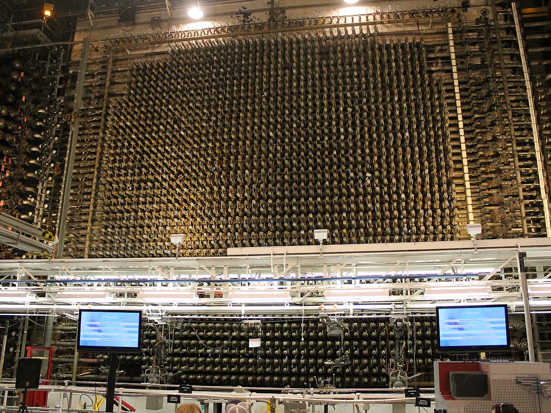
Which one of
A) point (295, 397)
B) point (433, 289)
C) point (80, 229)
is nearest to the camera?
point (295, 397)

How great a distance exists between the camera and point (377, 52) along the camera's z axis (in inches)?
510

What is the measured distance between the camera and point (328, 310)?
9.85m

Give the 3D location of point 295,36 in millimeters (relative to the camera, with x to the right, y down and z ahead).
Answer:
(570, -4798, 13606)

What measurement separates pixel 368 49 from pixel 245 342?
8343mm

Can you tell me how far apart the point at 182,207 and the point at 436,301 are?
6876 millimetres

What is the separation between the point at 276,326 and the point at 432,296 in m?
4.51

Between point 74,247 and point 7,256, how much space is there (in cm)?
192

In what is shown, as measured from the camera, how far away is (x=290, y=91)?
13216 mm

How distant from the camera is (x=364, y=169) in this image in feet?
40.0

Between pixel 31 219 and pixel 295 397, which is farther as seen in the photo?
pixel 31 219

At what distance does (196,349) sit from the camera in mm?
11928

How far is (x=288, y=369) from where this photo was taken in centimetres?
1124

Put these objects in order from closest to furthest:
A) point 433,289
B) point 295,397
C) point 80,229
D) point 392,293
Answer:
point 295,397 < point 433,289 < point 392,293 < point 80,229

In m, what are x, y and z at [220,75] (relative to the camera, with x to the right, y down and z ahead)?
(-1.57, -3.78, 13.83)

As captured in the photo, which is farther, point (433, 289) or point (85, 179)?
point (85, 179)

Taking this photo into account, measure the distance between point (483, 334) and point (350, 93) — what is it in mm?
8353

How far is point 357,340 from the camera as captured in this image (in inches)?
444

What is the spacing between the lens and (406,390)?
7.04 m

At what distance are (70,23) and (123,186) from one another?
267 inches

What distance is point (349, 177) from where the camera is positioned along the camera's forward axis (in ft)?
39.8

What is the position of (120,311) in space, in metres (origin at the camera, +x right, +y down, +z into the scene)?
(-1.91, 1.29, 5.94)

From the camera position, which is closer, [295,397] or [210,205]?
[295,397]
